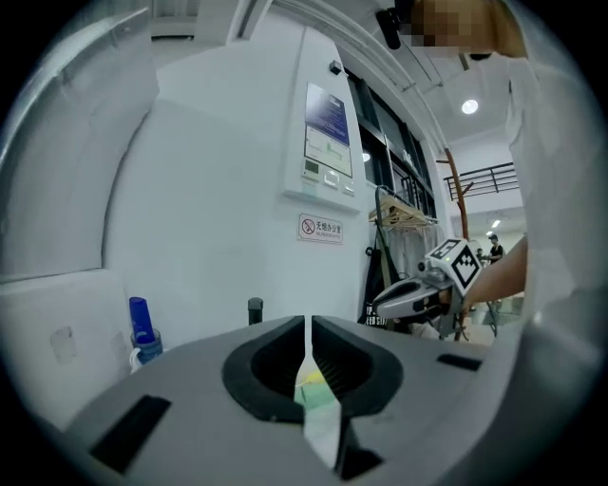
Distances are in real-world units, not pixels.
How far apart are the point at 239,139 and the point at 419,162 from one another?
12.511ft

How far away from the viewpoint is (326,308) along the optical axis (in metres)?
0.617

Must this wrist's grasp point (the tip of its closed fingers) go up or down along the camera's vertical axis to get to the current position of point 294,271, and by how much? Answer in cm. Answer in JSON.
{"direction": "down", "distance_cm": 5.3}

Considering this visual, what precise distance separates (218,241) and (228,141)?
38.2 centimetres

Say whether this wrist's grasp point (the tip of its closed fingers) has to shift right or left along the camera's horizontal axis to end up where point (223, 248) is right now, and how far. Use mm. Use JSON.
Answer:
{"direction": "left", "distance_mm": 270}

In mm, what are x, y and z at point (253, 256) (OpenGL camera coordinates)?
(-179, -44, -474)

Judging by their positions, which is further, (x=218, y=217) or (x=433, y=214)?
(x=433, y=214)

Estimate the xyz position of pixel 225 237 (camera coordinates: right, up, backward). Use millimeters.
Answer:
(-258, 20, -428)

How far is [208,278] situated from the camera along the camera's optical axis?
38.9 cm

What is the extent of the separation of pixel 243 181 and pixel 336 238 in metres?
0.474

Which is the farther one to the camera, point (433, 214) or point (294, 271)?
point (433, 214)

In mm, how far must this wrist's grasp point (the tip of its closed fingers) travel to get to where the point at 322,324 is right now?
20

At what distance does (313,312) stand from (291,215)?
0.421 m

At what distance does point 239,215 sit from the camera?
45.7 centimetres

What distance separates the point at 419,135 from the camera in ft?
9.587

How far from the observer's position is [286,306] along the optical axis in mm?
522

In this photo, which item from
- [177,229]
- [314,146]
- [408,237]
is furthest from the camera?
[408,237]

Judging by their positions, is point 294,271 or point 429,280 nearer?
point 429,280

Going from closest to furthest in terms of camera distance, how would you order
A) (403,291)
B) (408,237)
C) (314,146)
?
(403,291)
(314,146)
(408,237)

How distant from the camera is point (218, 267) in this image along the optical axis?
409mm

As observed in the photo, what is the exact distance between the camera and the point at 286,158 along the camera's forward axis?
1.728 feet

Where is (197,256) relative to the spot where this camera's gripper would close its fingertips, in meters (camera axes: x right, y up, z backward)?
(-0.339, 0.014, -0.266)

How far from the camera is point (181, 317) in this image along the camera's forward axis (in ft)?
1.078

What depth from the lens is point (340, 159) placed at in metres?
0.673

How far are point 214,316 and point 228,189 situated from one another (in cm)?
42.6

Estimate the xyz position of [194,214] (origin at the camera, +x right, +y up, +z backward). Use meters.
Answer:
(-0.347, 0.094, -0.377)

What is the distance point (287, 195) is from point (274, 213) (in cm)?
9.6
